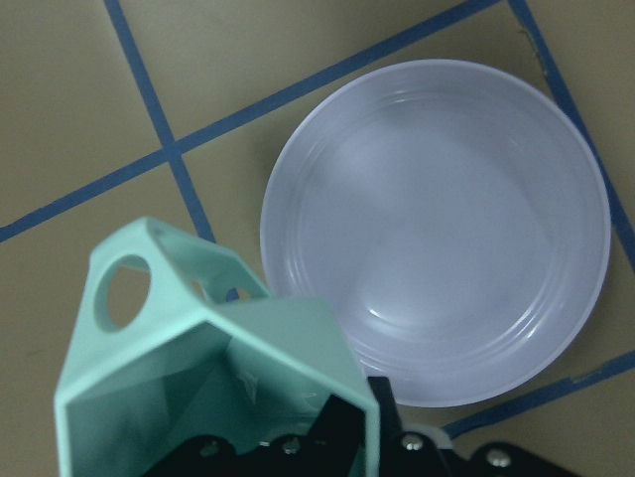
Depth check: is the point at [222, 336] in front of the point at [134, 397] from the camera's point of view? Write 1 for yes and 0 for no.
0
